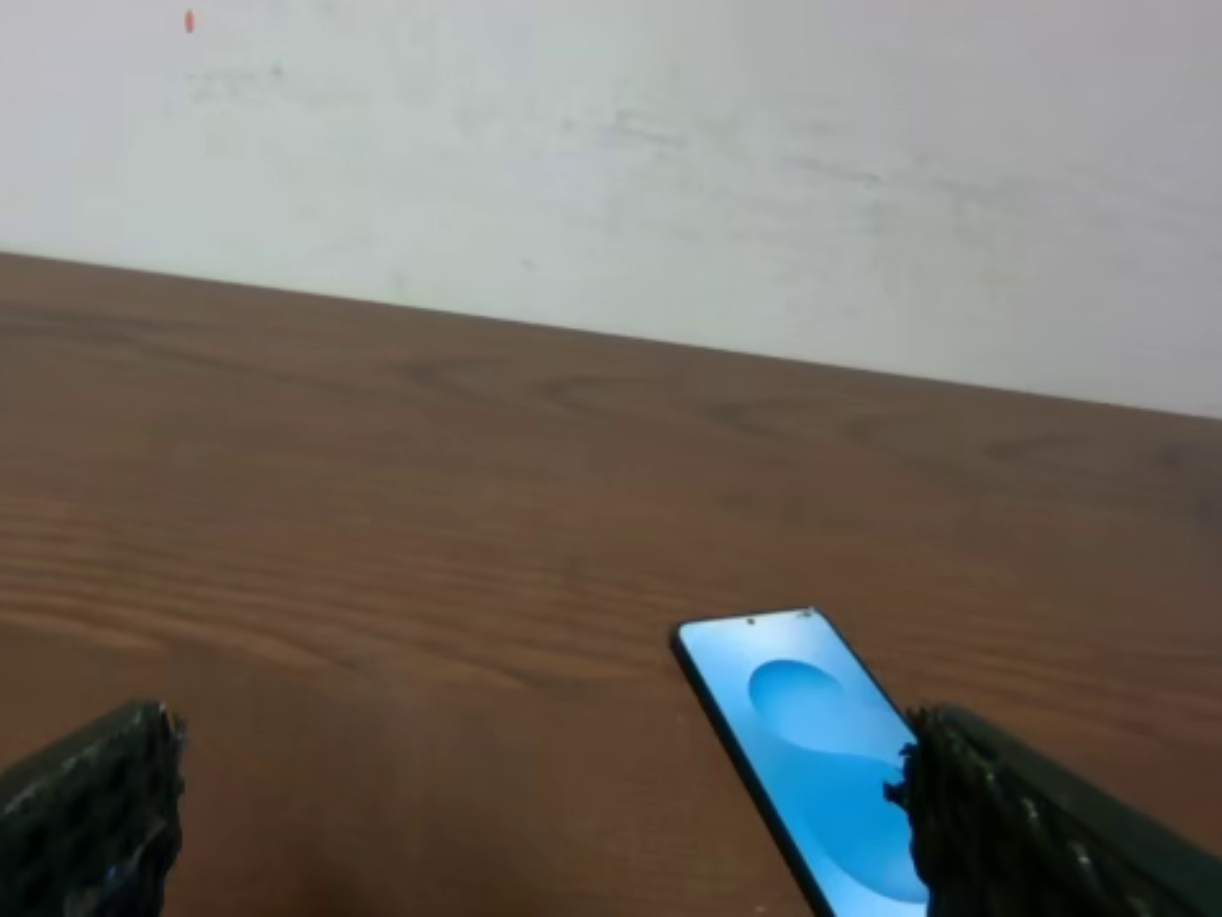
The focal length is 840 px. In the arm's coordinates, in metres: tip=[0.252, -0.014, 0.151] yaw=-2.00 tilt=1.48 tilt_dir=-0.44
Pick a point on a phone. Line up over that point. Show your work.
Phone: at (804, 715)
Spot straight below the gripper: below the image
Offset right in the image: about 0.127 m
Offset up in the image: about 0.157 m
Image right, in the arm's axes = (cos(yaw), sin(yaw)) = (cos(-2.00), sin(-2.00)) = (-0.416, -0.909)
Image up, in the arm's axes = (-sin(yaw), cos(yaw)) = (0.909, -0.416)
Move = offset right * image right + offset up * image up = 0.127 * (-0.416, -0.909) + 0.157 * (0.909, -0.416) = (0.090, -0.181) m
Target = tip + move = (0.252, -0.014) + (0.090, -0.181) = (0.342, -0.195) m
Distance to move = sqrt(0.090^2 + (-0.181)^2) = 0.202 m
Lined up already (within 0.02 m)? 0.202 >= 0.02, so no
